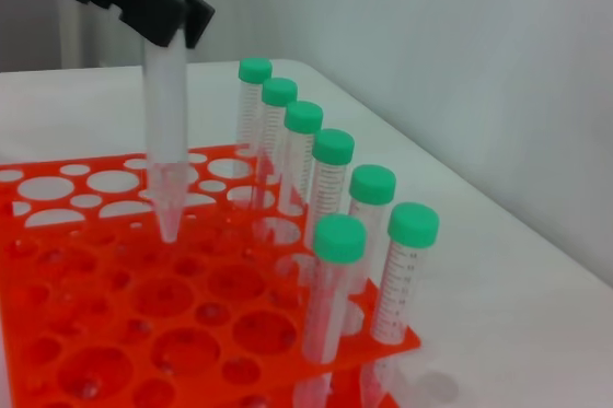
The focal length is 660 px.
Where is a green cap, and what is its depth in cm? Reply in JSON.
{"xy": [340, 233], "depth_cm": 24.7}
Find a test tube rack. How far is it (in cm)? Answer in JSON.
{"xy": [122, 319], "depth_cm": 28.8}
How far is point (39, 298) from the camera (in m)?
0.303
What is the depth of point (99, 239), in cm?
34.1
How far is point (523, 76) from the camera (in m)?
0.503
